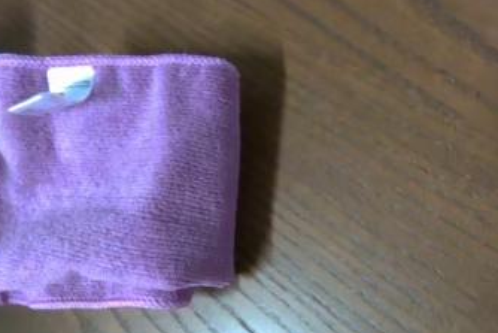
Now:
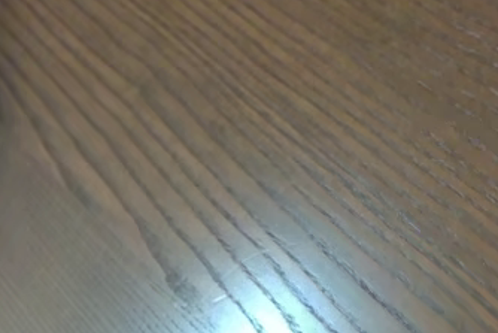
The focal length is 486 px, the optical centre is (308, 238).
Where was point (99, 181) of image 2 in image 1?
hidden
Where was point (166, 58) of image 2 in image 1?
hidden
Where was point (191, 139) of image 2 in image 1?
hidden
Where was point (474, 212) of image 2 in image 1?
[326, 254]
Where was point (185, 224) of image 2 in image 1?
hidden
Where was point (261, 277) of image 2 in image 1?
[160, 320]
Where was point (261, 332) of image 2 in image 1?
out of view
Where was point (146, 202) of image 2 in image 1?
hidden
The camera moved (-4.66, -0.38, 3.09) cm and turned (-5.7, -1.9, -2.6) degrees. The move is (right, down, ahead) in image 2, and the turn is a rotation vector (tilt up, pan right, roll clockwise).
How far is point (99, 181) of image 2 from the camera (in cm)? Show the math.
In image 1: hidden, so can't triangulate
Estimated depth ≈ 25.6 cm
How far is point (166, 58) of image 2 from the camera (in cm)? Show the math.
In image 1: hidden, so can't triangulate
Estimated depth ≈ 23.5 cm
